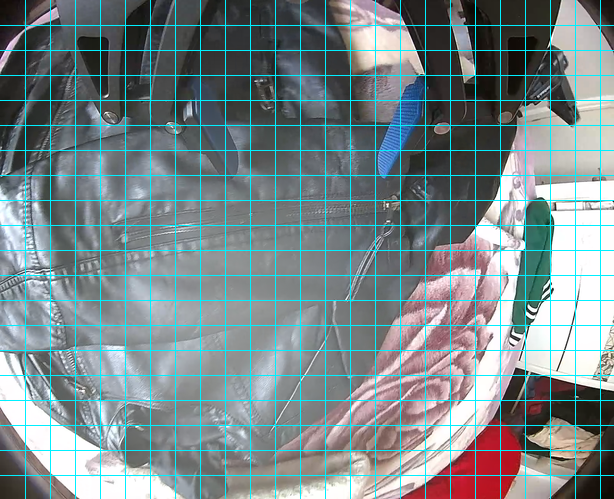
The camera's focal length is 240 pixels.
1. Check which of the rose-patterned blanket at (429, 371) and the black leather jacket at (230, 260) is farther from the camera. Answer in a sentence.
My answer is the rose-patterned blanket.
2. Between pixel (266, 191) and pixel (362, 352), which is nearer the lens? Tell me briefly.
Should be pixel (266, 191).
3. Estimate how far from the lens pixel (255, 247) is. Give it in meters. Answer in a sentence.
That's 0.150 m.
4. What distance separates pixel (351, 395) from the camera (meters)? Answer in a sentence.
It's about 0.236 m away.
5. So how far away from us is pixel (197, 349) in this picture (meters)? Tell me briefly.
0.159 m, roughly.
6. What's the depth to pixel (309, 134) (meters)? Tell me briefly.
Roughly 0.155 m from the viewpoint.
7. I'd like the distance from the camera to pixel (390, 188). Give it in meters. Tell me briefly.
0.175 m.
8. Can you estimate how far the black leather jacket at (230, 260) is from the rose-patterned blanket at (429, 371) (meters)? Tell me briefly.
0.324 m or so.
